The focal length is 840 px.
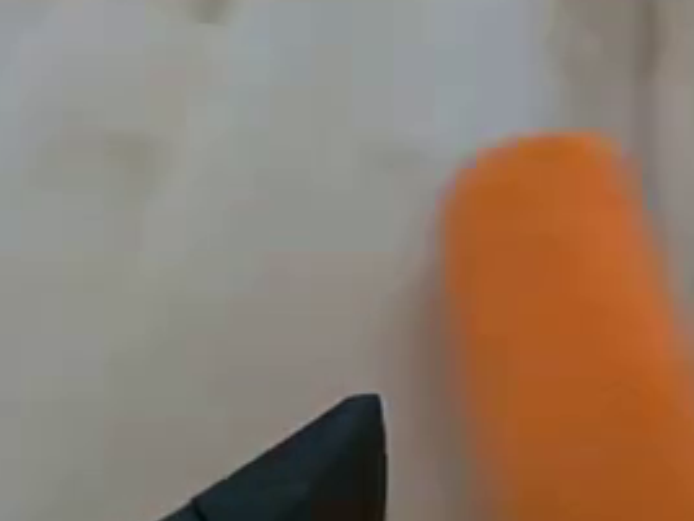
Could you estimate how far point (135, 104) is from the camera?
0.216 meters

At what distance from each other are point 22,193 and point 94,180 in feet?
0.048

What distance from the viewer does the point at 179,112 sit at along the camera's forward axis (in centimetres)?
21.7

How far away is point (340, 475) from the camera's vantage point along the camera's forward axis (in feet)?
0.276

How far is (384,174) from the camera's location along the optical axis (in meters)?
0.213

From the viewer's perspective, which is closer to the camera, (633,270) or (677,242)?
(633,270)

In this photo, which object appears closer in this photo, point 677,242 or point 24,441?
point 24,441

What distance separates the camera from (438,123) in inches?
8.96

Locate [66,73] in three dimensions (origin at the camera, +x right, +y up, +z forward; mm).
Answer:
(-65, 44, 220)

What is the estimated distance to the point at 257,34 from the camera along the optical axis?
238 mm

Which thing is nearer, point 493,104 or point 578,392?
point 578,392

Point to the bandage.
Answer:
[602,421]

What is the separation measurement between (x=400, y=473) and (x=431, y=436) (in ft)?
0.035

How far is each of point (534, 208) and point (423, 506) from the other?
0.063 metres

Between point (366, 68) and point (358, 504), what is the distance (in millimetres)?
166

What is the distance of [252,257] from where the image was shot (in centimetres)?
19.4

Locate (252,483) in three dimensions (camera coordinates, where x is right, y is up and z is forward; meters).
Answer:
(-0.008, -0.021, 0.080)

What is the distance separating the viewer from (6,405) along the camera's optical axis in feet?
0.547
